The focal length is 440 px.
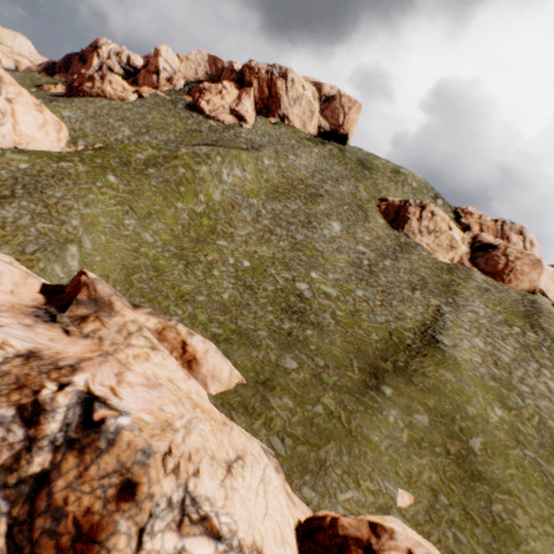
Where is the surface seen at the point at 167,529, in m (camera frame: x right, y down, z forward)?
(-2.69, 6.18, 10.71)

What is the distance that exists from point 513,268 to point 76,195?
5411 centimetres

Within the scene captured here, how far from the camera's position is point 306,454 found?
70.6ft

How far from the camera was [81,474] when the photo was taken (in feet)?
36.0

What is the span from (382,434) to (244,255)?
901 inches

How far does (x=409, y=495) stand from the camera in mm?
21658

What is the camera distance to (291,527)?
1417cm

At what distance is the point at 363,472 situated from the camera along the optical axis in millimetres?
21834

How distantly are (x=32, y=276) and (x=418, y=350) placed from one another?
91.6ft

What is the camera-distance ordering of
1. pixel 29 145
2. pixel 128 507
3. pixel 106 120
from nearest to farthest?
pixel 128 507, pixel 29 145, pixel 106 120

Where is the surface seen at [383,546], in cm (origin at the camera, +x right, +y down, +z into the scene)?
(313, 795, 1323)

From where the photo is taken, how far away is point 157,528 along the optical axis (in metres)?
10.6

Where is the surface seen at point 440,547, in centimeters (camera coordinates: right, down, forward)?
(698, 1163, 1935)

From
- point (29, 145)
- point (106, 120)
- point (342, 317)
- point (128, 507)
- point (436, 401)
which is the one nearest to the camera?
point (128, 507)

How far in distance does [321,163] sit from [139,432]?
71.5 meters

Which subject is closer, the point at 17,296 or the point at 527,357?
the point at 17,296

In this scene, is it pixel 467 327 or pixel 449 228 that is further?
pixel 449 228

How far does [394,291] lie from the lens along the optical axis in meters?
46.4

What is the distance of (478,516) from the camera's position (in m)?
21.8

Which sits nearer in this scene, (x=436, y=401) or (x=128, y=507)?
(x=128, y=507)

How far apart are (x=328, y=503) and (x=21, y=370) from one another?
45.4ft

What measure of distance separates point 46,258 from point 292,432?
61.5 feet

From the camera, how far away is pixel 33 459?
36.1 feet
